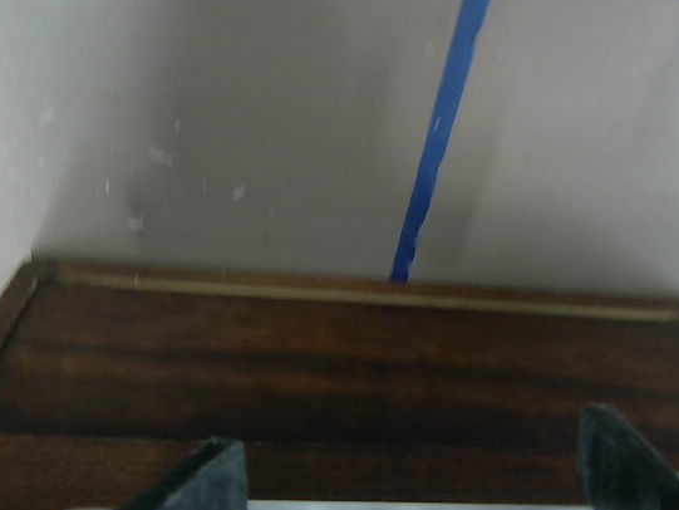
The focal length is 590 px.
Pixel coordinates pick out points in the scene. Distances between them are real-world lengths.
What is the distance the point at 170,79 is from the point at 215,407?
13.2 cm

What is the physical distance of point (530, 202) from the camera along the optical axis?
0.27 metres

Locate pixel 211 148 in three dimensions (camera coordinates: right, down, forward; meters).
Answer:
(-0.054, -0.045, 0.253)

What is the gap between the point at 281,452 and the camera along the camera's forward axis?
0.670ft

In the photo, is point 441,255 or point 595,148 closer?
point 595,148

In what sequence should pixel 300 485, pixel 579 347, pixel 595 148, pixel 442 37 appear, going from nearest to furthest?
pixel 300 485 → pixel 442 37 → pixel 595 148 → pixel 579 347

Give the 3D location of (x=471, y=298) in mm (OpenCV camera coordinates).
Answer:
(68, 22, 299)

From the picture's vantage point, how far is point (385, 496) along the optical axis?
0.19 metres

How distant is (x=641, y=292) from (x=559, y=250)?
60 mm

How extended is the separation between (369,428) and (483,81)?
14.8 cm

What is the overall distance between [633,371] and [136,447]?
8.73 inches

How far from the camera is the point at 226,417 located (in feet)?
0.78

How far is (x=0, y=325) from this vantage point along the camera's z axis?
26.1 centimetres

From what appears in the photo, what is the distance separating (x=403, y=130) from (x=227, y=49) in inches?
3.02

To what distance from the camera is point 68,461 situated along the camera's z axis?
200 mm

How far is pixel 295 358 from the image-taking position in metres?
0.26

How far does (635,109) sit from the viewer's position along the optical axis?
23.9cm

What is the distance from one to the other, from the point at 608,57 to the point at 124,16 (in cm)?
18.2

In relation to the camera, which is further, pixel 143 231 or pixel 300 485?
pixel 143 231

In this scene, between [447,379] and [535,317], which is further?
[535,317]

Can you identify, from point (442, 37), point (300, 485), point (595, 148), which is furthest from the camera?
point (595, 148)

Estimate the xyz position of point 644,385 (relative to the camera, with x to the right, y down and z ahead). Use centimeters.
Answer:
(14.3, 6.1, 26.8)

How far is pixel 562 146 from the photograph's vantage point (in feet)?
0.82
